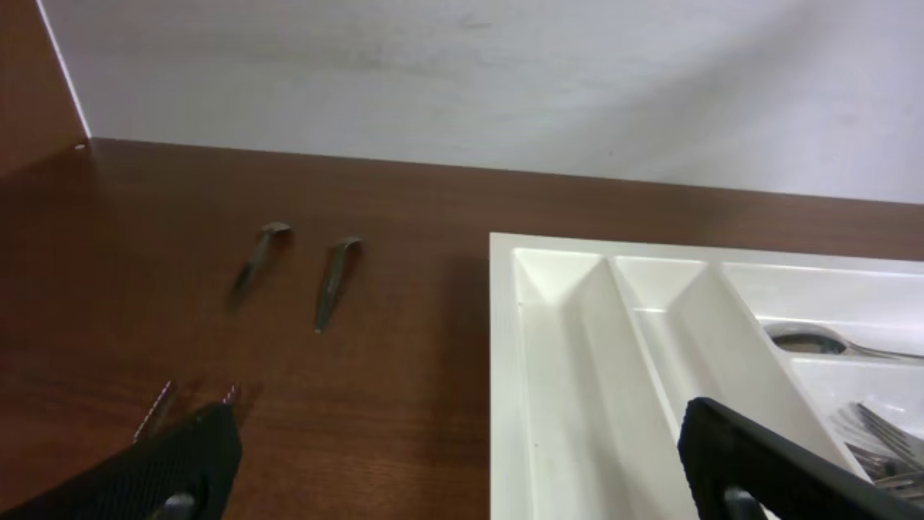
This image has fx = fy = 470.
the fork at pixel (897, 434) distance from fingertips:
34.0 centimeters
